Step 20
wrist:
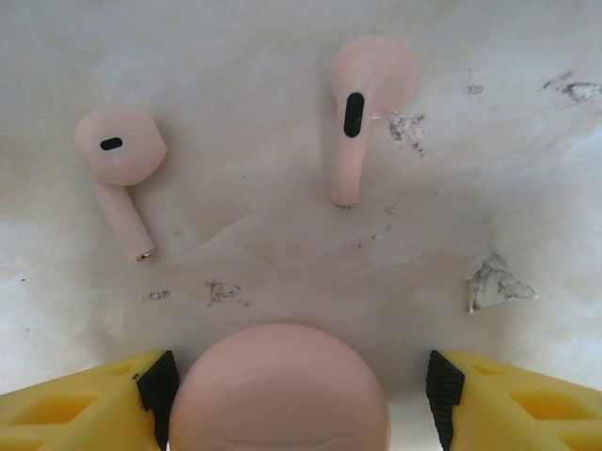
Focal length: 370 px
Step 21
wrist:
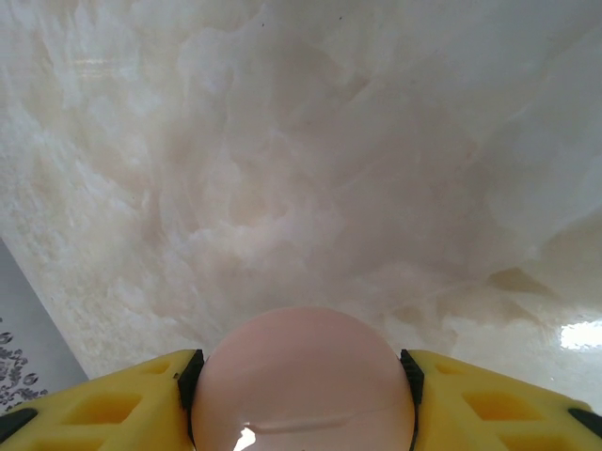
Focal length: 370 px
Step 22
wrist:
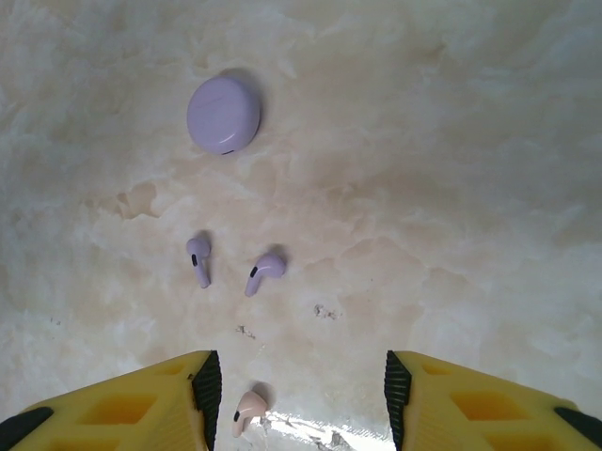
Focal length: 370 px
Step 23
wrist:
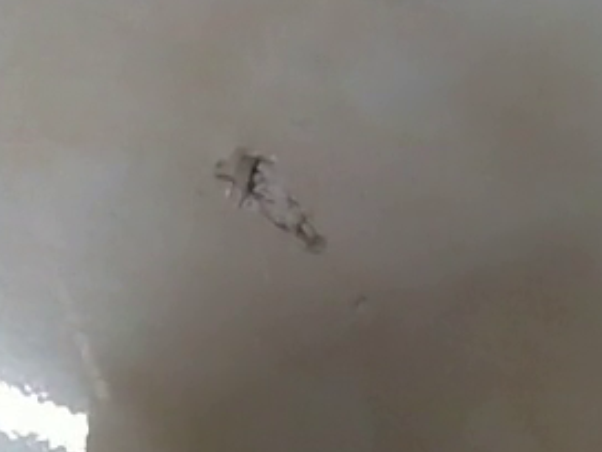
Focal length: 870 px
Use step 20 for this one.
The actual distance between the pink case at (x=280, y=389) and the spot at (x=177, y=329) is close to 1.3 inches.
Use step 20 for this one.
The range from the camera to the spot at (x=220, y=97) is 3.1 inches.
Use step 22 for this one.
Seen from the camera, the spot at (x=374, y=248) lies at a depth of 7.9 inches.
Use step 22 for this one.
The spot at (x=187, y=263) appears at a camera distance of 9.9 inches.
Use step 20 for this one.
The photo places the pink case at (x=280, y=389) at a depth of 2.8 inches.
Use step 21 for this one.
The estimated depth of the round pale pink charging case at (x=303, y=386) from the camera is 2.8 inches.
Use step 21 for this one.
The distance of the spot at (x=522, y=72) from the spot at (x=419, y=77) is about 0.9 inches.
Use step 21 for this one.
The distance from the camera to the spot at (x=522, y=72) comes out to 3.2 inches.
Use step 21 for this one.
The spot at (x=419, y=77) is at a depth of 3.7 inches.
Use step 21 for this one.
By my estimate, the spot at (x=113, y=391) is 2.8 inches from the camera.
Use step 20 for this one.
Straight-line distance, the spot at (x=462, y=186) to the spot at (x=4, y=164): 4.0 inches.
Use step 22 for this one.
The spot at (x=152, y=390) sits 2.8 inches from the camera.
